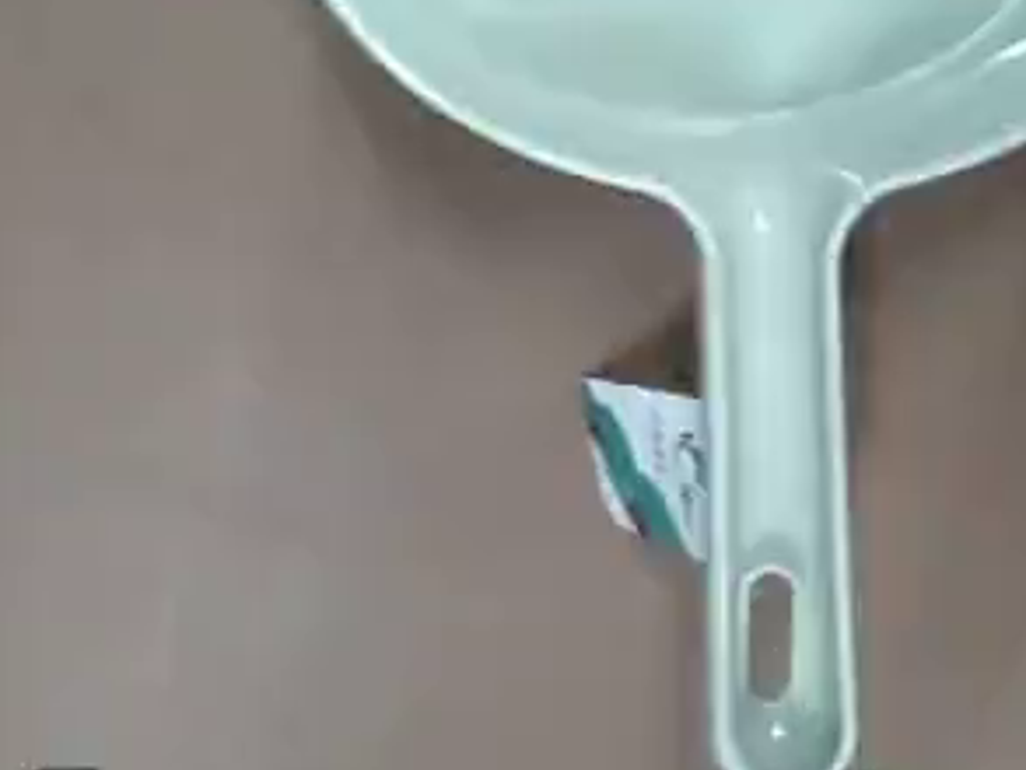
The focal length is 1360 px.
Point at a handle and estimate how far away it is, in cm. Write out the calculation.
Location: (775, 236)
Edges: (710, 492), (843, 493)
Apparent size = √((843 − 710)² + (493 − 492)²) = 133 px
Physical size ≈ 2.8 cm
Distance from the camera = focal length × physical size / apparent size = 1360 × 2.8 / 133 = 28.6 cm
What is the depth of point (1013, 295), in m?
0.36
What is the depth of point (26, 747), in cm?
37.6
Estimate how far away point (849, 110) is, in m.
0.33
